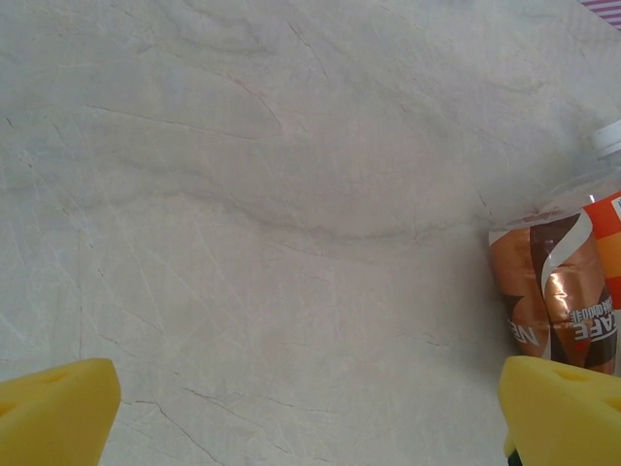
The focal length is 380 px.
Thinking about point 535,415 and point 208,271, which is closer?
point 535,415

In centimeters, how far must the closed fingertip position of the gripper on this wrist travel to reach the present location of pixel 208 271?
14.2

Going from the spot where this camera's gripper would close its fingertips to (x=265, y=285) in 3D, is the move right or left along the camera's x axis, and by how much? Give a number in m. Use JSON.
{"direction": "left", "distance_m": 0.025}

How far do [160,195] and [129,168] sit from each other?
0.02 m

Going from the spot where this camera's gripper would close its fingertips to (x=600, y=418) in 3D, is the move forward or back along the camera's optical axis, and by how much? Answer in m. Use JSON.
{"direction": "back", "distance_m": 0.029}

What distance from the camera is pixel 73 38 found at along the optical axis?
0.23m

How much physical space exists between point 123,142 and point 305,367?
17.2 centimetres

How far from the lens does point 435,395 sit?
0.24m

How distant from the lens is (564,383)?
7.4 cm

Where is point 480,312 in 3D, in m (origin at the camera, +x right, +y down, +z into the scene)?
(0.123, 0.055, 0.266)

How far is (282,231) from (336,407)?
0.11m

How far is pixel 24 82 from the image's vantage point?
0.712 ft

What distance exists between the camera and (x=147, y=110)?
0.23m

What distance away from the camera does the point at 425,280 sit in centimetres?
25.9

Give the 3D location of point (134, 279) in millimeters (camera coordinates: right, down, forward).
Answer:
(-95, 25, 211)

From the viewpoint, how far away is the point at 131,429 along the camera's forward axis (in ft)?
0.64

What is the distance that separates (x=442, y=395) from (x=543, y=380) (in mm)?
187

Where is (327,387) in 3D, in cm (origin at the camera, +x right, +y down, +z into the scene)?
(1.3, 9.1, 22.6)

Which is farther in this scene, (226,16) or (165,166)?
(226,16)

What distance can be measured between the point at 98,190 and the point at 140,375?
105mm

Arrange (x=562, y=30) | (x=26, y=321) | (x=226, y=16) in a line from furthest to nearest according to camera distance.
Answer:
(x=562, y=30) → (x=226, y=16) → (x=26, y=321)

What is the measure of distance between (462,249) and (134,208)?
0.22 metres

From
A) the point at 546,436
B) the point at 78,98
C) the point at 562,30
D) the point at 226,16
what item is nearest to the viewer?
the point at 546,436

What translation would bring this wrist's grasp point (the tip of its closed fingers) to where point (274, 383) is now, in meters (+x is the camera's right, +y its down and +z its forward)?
(-0.019, 0.051, 0.126)

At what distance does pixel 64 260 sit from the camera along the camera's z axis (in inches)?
8.01

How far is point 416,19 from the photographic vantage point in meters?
0.31
